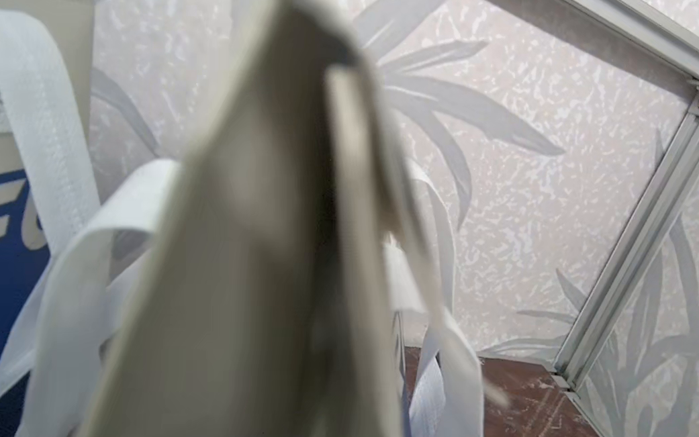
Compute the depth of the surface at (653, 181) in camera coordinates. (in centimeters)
53.8cm
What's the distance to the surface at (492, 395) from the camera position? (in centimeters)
46.8cm
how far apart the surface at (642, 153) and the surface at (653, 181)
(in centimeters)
4.0cm
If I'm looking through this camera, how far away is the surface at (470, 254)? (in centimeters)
53.4cm
